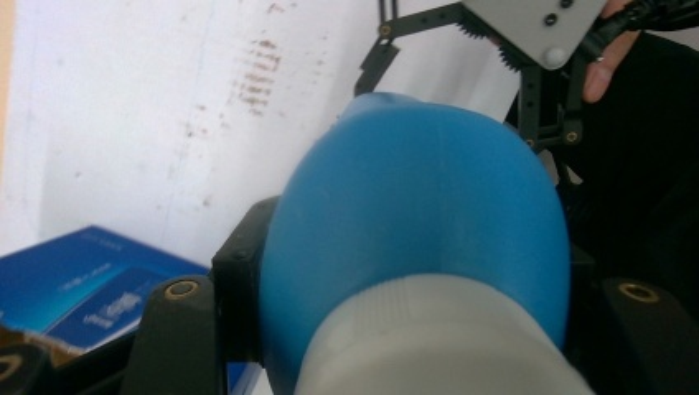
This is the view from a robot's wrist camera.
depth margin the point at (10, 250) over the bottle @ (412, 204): 0.37m.
